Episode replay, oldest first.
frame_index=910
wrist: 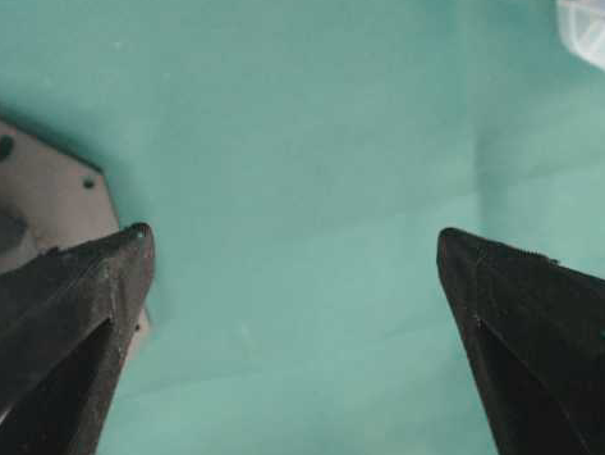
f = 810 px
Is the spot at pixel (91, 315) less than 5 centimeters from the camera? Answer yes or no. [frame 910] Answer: no
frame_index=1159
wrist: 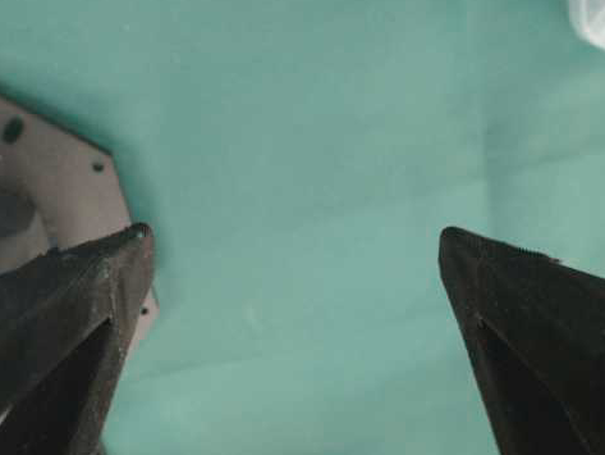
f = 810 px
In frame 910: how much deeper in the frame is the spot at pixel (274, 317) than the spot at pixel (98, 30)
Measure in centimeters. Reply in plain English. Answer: By about 7.8 centimeters.
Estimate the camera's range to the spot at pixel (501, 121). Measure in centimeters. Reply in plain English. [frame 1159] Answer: I'd estimate 41.8 centimeters.
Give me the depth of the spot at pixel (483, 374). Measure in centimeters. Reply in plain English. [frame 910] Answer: 14.1 centimeters from the camera.
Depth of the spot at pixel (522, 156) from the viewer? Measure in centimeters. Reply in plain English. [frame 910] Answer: Estimated at 42.7 centimeters.
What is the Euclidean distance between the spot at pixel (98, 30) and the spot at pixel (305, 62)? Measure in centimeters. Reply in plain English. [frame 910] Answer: Best guess: 9.7 centimeters.
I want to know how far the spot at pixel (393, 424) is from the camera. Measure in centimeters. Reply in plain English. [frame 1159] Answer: The depth is 49.1 centimeters.
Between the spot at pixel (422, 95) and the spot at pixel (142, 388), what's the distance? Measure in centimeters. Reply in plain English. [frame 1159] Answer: The distance is about 22.0 centimeters.
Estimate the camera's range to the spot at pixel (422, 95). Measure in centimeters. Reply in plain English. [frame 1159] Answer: Depth: 40.5 centimeters.
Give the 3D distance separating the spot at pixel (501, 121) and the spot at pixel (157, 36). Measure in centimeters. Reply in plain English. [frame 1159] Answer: Somewhere around 17.8 centimeters.
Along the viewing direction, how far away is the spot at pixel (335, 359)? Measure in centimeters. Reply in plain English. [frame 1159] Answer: Depth: 46.4 centimeters.
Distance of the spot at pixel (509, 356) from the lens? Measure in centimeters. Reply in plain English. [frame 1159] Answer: Depth: 13.9 centimeters.
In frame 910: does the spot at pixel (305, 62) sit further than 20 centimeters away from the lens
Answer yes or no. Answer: yes
